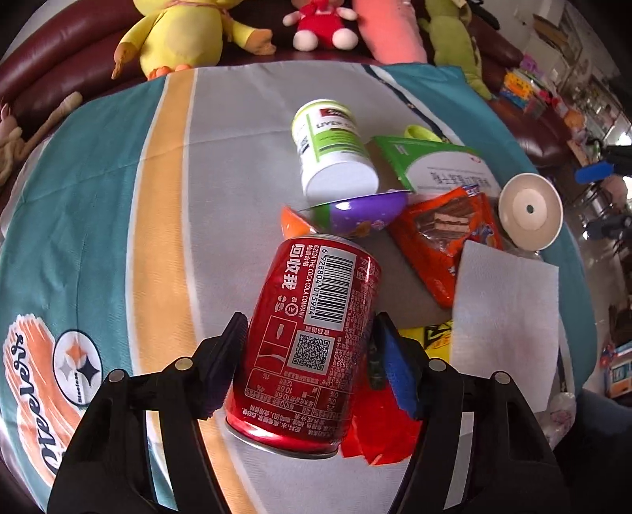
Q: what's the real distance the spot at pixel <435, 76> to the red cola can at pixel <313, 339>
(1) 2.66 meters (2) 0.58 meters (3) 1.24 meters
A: 2
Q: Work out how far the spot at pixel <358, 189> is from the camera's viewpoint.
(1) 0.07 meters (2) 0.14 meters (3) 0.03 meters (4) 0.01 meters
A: 2
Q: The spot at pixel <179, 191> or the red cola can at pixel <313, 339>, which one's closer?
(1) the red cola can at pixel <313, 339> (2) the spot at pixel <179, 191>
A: 1
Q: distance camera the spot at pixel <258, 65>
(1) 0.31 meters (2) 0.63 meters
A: 1
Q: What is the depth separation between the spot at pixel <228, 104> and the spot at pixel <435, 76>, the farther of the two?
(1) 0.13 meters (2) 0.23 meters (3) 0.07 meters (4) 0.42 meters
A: 1
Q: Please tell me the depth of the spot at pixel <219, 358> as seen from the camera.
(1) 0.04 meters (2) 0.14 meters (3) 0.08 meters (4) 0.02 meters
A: 3
